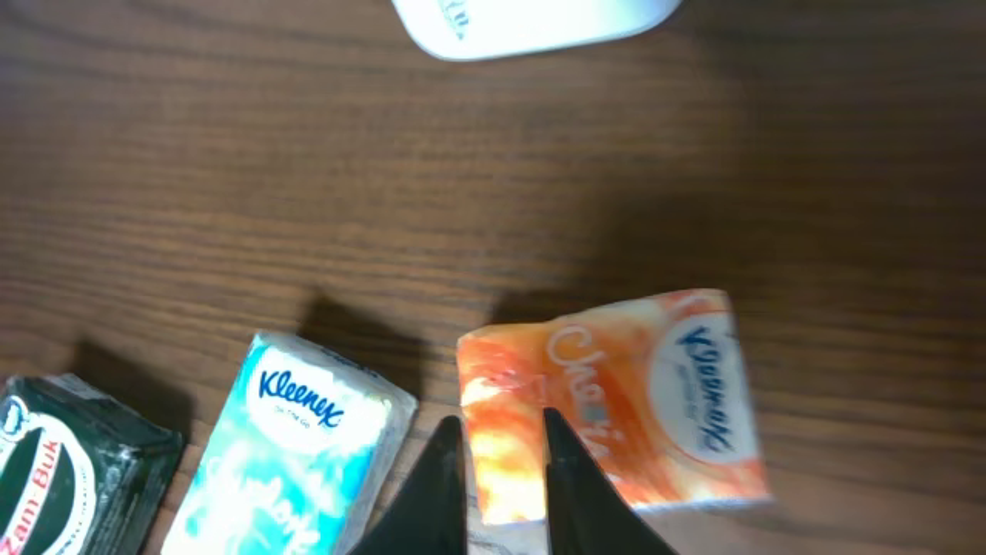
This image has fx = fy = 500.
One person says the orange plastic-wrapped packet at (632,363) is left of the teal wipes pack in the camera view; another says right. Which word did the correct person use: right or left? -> Right.
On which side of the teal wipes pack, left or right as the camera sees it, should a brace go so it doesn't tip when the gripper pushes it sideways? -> Left.
